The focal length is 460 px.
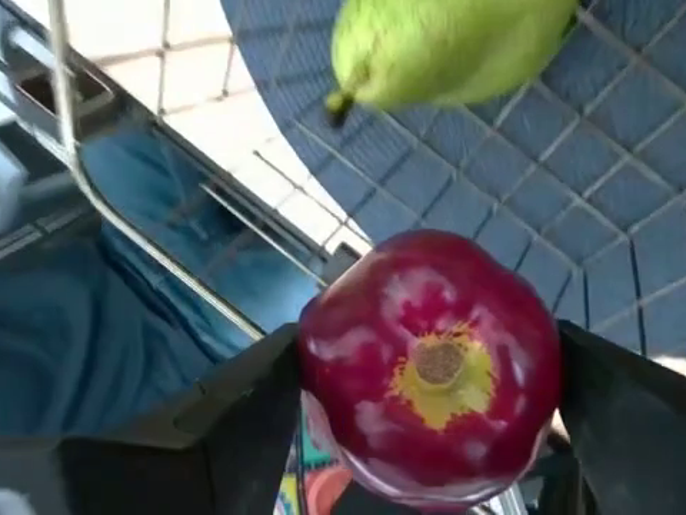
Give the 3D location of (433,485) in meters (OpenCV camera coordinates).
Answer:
(0.016, 0.041, 0.082)

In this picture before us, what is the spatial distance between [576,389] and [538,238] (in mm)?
151

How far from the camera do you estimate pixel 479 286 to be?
0.281ft

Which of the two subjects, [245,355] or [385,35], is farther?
[385,35]

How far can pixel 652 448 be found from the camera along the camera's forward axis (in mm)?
65

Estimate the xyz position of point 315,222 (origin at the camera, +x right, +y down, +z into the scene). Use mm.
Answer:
(-18, -24, 315)

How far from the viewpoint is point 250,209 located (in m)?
0.344

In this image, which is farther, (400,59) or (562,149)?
(562,149)

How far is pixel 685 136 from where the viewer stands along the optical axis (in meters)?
0.163

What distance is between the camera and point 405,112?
0.223m

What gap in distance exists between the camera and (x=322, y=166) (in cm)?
27.6

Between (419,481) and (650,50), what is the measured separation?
16.4 centimetres

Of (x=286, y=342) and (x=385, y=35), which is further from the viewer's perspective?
(x=385, y=35)

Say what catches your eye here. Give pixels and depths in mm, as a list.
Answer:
- dark red apple (429, 364): 84 mm

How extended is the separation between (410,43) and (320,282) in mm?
231

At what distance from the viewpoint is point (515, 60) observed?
0.463 ft

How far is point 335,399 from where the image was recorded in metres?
0.088

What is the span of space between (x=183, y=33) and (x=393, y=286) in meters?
0.254
